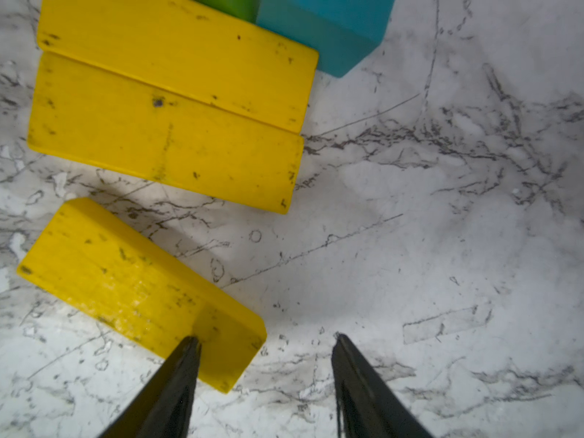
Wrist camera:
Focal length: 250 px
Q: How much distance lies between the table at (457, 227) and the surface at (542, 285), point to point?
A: 7.4 cm.
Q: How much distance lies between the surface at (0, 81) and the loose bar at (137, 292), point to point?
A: 8.6 cm.
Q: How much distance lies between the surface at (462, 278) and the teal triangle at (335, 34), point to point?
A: 13.5 cm.
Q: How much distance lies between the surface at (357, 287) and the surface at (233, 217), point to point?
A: 7.1 cm.
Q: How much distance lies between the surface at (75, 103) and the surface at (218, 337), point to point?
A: 9.1 cm.
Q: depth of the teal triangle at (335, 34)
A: 8.3 cm.
